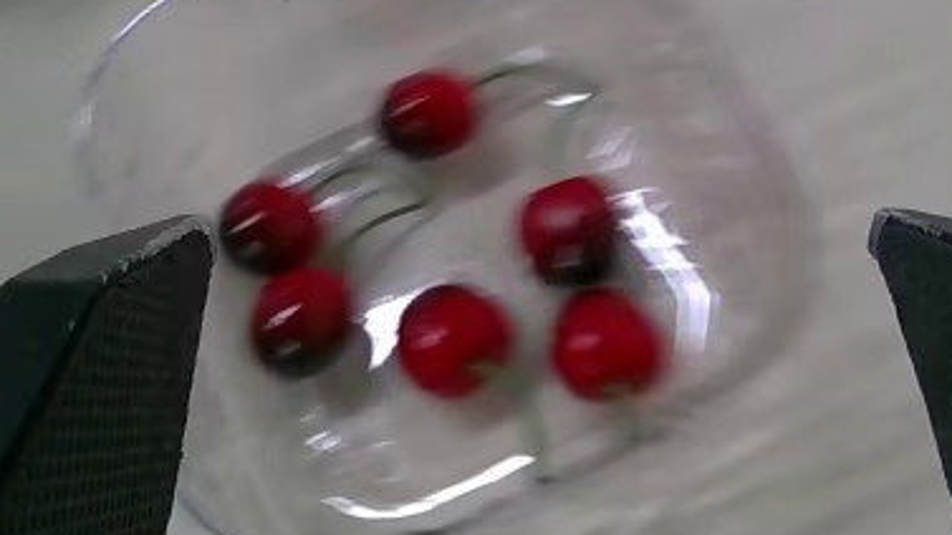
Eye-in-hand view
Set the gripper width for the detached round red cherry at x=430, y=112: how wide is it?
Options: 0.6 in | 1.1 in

1.1 in

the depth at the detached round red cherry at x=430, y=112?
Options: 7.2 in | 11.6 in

11.6 in

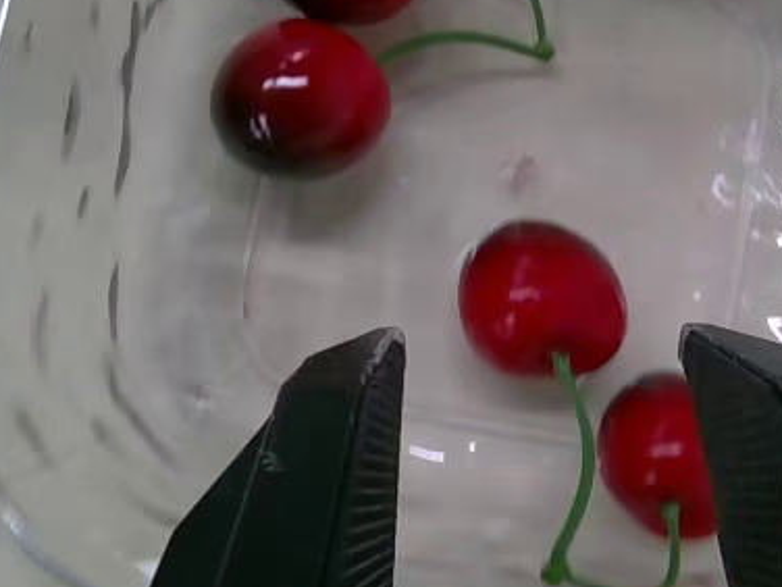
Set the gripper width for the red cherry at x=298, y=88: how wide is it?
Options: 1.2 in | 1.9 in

1.2 in

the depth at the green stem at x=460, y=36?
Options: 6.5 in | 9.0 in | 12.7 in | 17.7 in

6.5 in

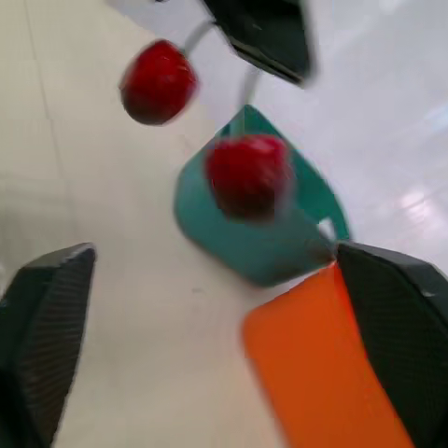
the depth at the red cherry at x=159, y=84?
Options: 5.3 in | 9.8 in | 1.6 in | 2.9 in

5.3 in

